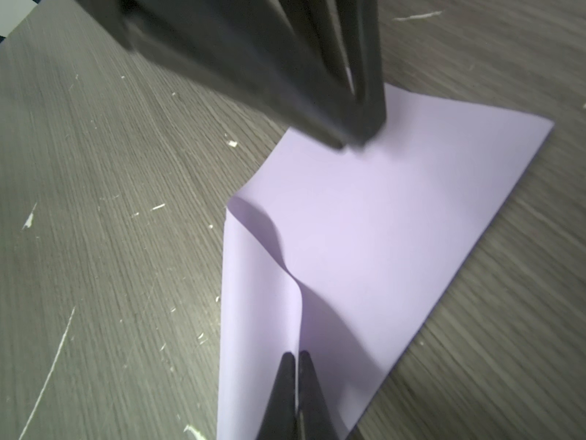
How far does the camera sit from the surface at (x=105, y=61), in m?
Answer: 0.227 m
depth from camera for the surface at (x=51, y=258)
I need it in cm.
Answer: 17.2 cm
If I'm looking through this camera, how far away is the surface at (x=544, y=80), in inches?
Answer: 3.8 in
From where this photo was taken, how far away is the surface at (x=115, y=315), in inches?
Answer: 5.4 in
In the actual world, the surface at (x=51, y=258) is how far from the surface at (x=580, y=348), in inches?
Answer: 10.7 in
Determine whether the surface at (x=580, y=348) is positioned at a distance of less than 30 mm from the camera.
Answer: nope
